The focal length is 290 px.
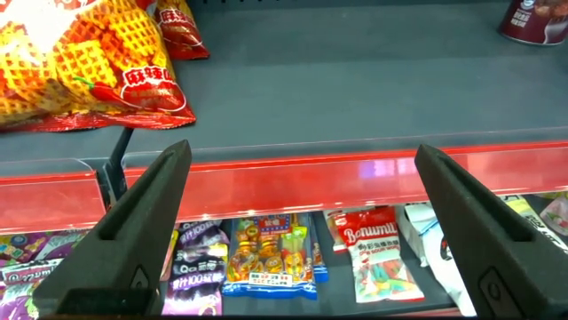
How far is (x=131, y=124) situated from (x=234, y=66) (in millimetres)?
118

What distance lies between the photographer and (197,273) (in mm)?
533

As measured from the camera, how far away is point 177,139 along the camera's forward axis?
209 millimetres

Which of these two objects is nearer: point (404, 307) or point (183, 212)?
point (183, 212)

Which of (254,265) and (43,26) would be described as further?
(254,265)

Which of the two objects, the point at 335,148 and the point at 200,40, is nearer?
the point at 335,148

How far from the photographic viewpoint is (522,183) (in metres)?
0.219

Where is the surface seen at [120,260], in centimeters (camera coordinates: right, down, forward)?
(-3.8, 2.2, 6.8)

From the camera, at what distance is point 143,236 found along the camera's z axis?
79mm

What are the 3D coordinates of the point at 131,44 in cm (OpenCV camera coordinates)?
(-10.5, -8.3, 20.0)

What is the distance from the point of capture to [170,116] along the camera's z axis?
0.716 feet

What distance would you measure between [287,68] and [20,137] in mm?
221

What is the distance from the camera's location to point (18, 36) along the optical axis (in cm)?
17.7

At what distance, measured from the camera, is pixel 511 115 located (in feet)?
0.760

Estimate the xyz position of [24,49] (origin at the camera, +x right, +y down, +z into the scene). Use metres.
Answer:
(-0.159, -0.071, 0.177)

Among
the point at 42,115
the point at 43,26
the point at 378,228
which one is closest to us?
the point at 43,26

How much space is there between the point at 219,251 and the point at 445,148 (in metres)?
0.452

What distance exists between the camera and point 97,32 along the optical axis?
18.6 cm

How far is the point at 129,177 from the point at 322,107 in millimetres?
152

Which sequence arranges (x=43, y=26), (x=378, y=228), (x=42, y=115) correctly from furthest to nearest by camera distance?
(x=378, y=228) > (x=42, y=115) > (x=43, y=26)

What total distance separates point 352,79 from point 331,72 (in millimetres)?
23

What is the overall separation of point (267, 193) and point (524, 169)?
0.190 meters

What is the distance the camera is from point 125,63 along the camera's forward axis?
19.6cm
